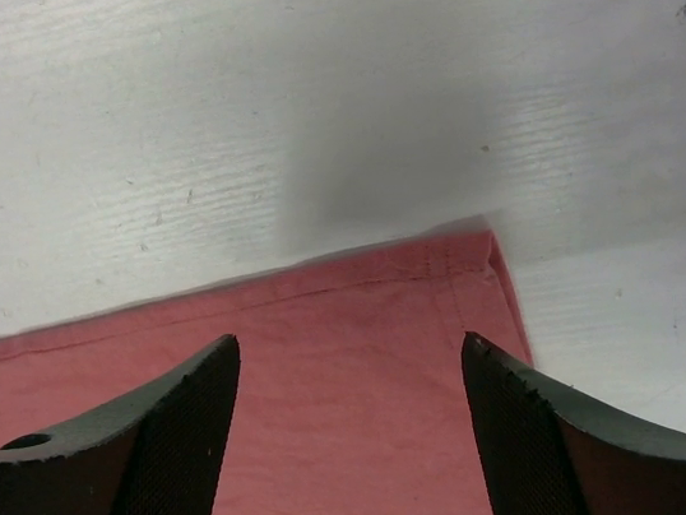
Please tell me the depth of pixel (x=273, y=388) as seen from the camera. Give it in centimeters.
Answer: 20.5 cm from the camera.
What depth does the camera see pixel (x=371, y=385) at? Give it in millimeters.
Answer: Looks like 198 mm.
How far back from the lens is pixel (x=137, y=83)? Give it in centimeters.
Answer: It's about 14.1 cm away.
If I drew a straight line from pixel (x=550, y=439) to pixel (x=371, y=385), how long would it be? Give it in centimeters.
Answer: 12.1 cm
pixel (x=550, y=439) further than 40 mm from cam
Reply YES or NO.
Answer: YES
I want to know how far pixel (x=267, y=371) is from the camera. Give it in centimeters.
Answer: Close to 20.0 cm.
